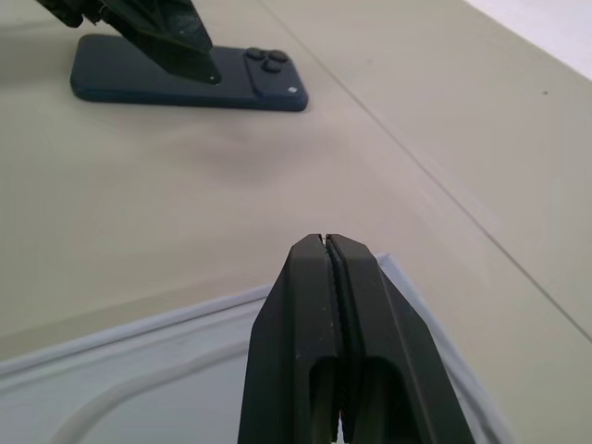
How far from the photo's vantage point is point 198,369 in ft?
0.492

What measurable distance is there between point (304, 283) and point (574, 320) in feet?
0.743

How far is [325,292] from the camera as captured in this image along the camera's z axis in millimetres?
69

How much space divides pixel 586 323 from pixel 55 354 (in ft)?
0.921

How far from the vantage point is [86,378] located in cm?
13.9

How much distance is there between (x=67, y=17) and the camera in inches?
7.51

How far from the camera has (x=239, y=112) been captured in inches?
10.52

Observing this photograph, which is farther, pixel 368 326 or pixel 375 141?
pixel 375 141

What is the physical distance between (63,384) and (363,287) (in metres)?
0.130

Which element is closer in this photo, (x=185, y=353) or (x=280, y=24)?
(x=185, y=353)

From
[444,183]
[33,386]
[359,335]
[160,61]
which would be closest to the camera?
[359,335]

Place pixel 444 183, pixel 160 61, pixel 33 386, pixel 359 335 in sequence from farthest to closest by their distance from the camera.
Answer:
pixel 444 183, pixel 160 61, pixel 33 386, pixel 359 335

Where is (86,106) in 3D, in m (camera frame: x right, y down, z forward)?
(-0.134, -0.075, 0.236)

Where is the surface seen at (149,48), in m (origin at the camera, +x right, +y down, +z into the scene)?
(-0.071, -0.086, 0.180)

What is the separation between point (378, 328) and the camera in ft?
0.203

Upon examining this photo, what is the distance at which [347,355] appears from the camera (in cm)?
6.0

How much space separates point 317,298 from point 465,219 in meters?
0.216

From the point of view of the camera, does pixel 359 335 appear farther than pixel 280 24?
No

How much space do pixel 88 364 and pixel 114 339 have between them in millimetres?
13

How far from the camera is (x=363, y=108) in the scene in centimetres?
30.8

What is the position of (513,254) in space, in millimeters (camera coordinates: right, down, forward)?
(147, 22, 239)

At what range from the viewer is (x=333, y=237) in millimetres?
90

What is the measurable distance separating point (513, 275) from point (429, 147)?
118 mm
